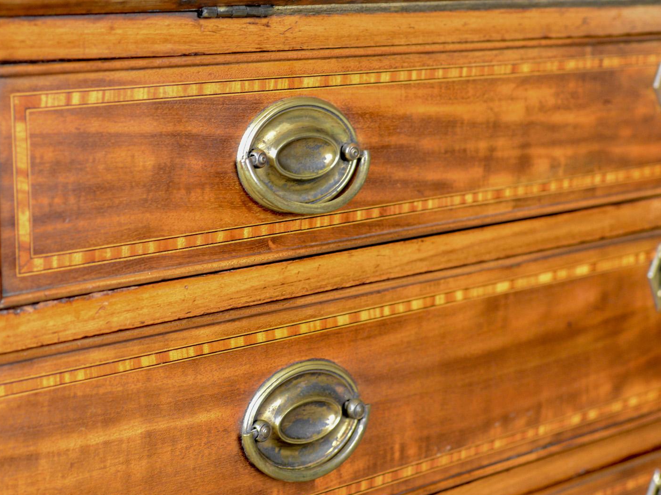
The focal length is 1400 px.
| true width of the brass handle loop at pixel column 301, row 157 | 0.075 metres |
